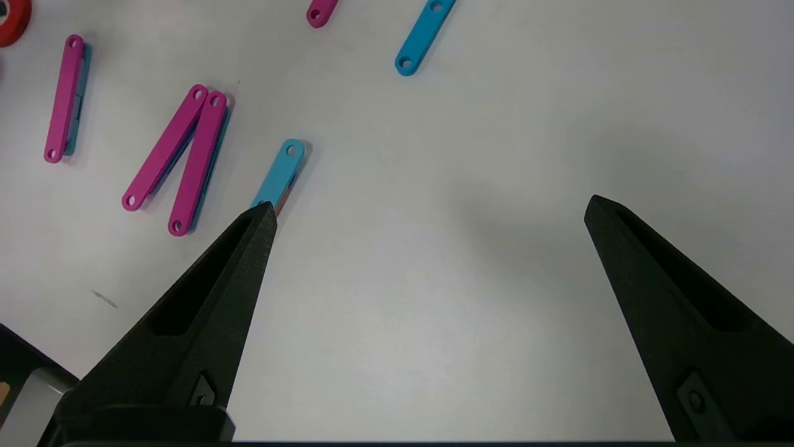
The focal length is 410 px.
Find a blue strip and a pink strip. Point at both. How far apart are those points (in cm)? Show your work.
Blue strip: at (434, 23), depth ≈ 31.3 cm
Pink strip: at (75, 45), depth ≈ 39.3 cm
Difference in the image plane ≈ 34.5 cm
Depth difference = 39.3 - 31.3 = 8.0 cm
Distance = √(difference in the image plane² + depth difference²) = √(34.5² + 8.0²) = 35.4 cm
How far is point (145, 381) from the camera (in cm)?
6.9
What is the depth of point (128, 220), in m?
0.369
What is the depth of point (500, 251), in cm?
28.6
